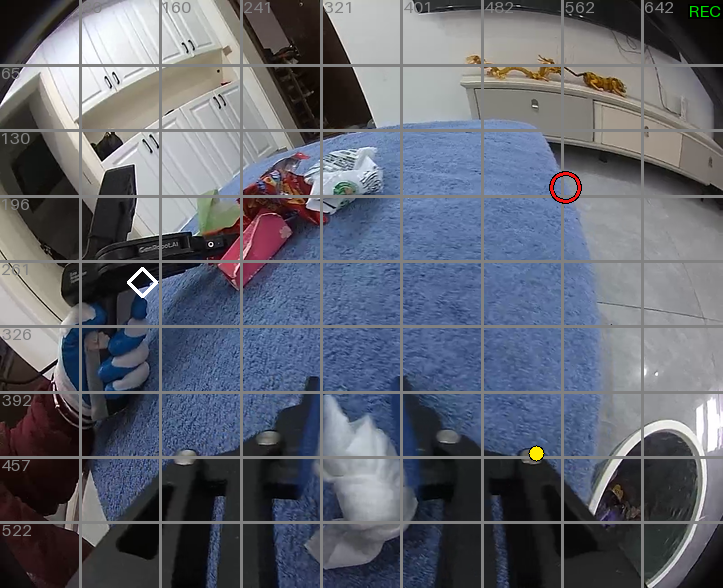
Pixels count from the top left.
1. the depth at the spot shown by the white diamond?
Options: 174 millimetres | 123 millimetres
174 millimetres
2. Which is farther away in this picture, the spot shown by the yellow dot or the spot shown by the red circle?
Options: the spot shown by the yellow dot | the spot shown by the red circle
the spot shown by the red circle
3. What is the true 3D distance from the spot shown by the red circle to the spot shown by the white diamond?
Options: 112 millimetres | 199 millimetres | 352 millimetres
352 millimetres
